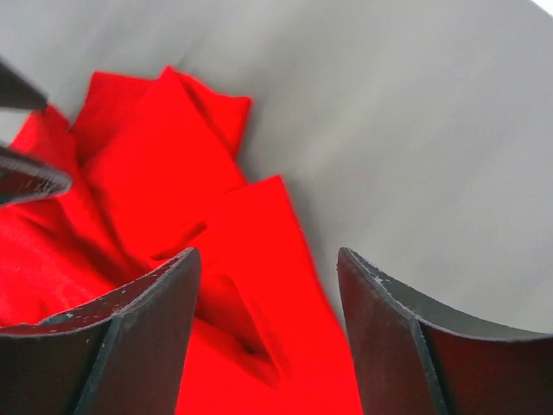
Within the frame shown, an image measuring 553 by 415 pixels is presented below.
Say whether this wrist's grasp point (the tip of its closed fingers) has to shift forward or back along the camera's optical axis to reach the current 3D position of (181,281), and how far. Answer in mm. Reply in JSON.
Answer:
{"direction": "back", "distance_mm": 29}

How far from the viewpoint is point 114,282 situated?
0.717 feet

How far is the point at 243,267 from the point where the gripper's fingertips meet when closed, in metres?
0.076

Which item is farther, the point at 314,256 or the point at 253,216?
the point at 314,256

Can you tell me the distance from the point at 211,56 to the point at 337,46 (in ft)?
0.309

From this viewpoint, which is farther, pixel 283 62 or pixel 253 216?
pixel 283 62

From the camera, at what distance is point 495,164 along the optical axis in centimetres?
23.9

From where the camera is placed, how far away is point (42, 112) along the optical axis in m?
0.232

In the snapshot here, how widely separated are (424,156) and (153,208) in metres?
0.195

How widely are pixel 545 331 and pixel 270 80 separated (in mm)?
268

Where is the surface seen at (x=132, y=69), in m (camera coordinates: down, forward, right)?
(-0.108, 0.258, -0.111)

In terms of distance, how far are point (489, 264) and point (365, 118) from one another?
5.43 inches

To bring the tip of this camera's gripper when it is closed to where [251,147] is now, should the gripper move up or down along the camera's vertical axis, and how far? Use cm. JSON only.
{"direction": "up", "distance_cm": 6.7}

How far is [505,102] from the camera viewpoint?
23.8 cm

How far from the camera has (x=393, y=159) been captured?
0.244 meters

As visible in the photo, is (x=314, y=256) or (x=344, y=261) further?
(x=314, y=256)

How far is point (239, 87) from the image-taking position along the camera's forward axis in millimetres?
252

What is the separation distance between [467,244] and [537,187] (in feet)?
0.206

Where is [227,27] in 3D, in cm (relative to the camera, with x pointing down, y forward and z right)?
(-13.7, 25.2, -3.7)

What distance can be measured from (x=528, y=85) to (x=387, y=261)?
0.522ft

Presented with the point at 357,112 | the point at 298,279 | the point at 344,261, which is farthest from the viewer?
the point at 357,112

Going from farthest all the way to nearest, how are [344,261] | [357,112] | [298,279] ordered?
1. [357,112]
2. [298,279]
3. [344,261]

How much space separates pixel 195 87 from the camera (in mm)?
230

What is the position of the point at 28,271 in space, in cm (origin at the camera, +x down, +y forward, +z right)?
(4.2, 22.6, -16.7)

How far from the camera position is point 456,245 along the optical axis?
9.53 inches

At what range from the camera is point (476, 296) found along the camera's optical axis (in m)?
0.242

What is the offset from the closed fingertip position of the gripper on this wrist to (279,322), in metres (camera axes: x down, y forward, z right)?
(0.052, 0.069, 0.006)
